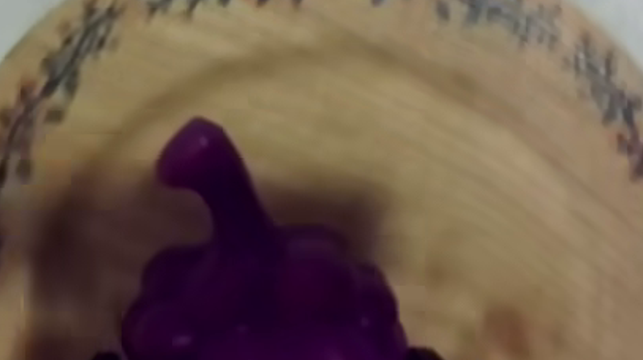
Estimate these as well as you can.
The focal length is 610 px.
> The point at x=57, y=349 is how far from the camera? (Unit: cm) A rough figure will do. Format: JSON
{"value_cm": 22}
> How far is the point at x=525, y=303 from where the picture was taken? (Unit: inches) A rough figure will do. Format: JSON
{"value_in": 9}
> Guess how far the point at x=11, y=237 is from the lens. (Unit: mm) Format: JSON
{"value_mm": 219}
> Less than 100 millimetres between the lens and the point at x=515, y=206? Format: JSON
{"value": false}
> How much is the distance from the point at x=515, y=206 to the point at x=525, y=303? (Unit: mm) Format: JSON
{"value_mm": 40}
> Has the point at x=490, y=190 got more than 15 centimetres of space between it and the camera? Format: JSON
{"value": true}
